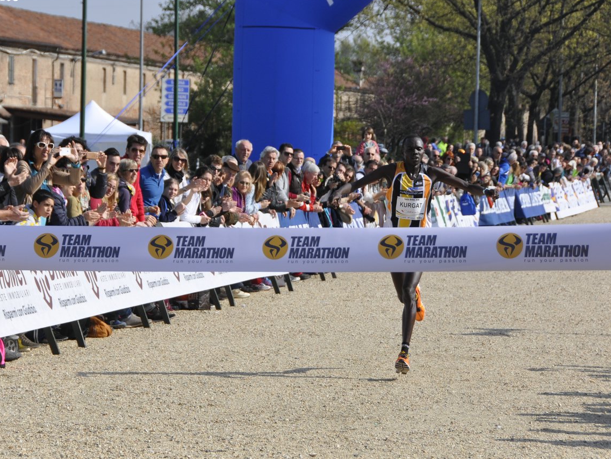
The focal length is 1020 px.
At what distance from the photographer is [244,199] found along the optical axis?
45.7ft

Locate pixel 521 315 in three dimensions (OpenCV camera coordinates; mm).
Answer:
(2659, 1053, 12642)

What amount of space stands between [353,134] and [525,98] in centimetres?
1299

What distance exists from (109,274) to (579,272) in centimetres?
1006

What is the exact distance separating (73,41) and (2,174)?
57517mm

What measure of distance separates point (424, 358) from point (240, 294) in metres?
4.95

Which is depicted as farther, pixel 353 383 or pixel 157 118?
pixel 157 118

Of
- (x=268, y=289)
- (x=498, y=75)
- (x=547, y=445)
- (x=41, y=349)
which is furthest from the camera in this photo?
(x=498, y=75)

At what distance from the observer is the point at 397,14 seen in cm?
4142

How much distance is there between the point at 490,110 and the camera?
4287 cm

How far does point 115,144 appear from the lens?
1426 inches

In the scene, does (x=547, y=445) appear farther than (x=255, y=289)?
No

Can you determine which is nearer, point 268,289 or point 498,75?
point 268,289

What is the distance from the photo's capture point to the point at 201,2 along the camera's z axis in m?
59.8

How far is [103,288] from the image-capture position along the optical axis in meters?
10.6

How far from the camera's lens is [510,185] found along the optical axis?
27.7m

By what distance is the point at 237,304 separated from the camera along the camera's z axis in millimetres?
13407

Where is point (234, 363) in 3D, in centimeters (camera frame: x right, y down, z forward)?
(-65, 122, 926)

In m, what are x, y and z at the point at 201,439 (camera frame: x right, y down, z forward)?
(-0.66, 1.34, 6.47)

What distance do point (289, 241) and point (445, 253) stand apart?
84 cm

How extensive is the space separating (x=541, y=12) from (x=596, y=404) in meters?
35.2

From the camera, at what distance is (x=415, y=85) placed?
57747 mm

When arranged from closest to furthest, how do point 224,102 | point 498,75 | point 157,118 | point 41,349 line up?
point 41,349 → point 498,75 → point 224,102 → point 157,118
